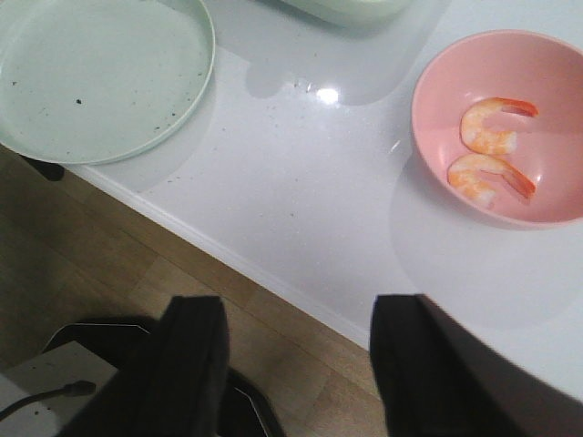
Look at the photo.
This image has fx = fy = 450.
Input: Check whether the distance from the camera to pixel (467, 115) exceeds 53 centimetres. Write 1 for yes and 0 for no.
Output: 0
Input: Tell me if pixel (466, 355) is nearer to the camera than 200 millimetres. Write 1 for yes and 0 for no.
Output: 1
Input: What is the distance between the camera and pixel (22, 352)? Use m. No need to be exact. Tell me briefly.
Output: In camera coordinates, pixel (22, 352) has a depth of 1.07 metres.
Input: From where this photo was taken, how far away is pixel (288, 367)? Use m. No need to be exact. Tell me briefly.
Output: In this image, the depth of pixel (288, 367) is roughly 1.03 metres.
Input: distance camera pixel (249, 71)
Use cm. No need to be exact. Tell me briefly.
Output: From where the picture was taken, pixel (249, 71) is about 36 centimetres away.
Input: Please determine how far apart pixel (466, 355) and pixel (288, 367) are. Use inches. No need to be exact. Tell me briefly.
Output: Pixel (466, 355) and pixel (288, 367) sit about 39 inches from each other.
